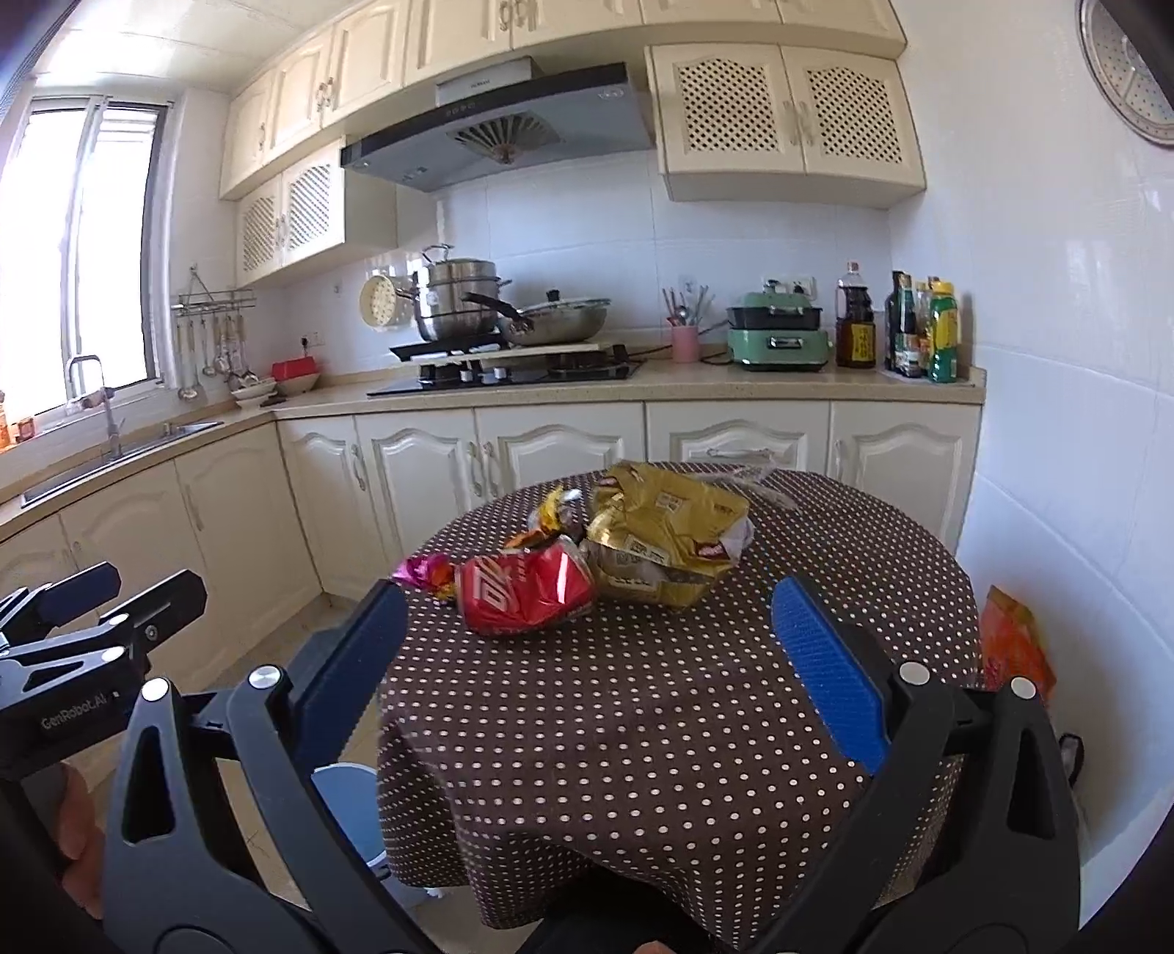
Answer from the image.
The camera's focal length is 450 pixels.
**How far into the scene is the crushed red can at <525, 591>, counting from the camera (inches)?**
13in.

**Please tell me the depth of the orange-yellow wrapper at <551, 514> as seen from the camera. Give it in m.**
0.44m.

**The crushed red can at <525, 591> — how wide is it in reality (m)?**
0.10m.

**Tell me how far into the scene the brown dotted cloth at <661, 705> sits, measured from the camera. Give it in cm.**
24cm.

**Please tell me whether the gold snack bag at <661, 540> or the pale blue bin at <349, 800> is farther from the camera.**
The pale blue bin.

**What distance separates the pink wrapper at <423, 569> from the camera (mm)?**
357mm.

